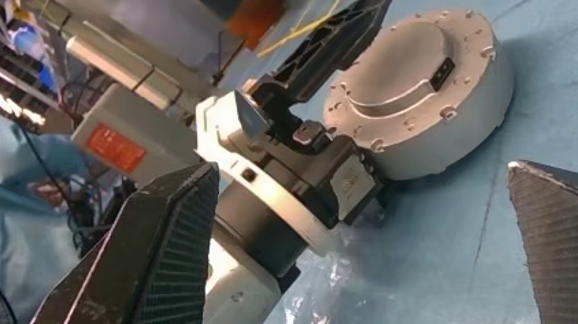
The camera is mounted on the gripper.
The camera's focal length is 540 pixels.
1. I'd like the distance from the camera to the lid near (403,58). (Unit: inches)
The depth is 10.6 inches.
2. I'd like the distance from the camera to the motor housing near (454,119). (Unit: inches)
The depth is 9.2 inches.
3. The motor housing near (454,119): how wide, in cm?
I'd say 8.2 centimetres.
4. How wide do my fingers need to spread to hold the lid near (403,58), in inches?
Around 3.3 inches across.
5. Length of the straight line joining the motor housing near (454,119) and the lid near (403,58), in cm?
Close to 5.0 centimetres.
